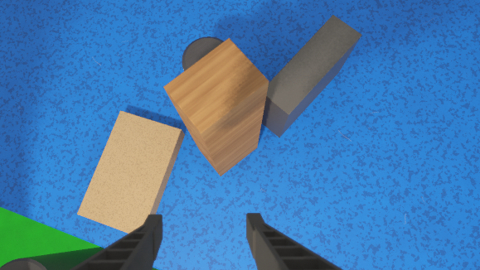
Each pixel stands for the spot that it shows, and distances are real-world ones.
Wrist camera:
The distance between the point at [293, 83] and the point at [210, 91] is 151 millimetres.
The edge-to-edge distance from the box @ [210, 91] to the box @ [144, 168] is 26 millimetres.
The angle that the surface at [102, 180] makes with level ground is 0°.
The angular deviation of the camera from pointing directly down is 15°.
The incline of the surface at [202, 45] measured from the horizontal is 0°.
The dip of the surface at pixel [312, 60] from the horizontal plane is 0°.
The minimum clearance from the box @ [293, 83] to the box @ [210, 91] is 25 millimetres.
